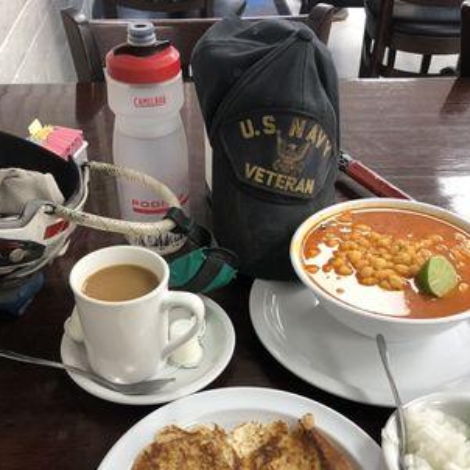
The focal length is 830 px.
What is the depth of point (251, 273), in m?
0.780
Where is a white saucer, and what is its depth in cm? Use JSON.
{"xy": [361, 358], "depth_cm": 71.2}
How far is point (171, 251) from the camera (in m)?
0.801
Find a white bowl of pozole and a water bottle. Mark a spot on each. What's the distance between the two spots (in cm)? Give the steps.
White bowl of pozole: pixel (392, 266), depth ≈ 73.4 cm
Water bottle: pixel (148, 126), depth ≈ 78.4 cm
Gap in the image plane ≈ 25.8 cm
Depth gap = 78.4 - 73.4 = 5.0 cm
Distance = √(gap in the image plane² + depth gap²) = √(25.8² + 5.0²) = 26.3 cm
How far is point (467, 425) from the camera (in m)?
0.634
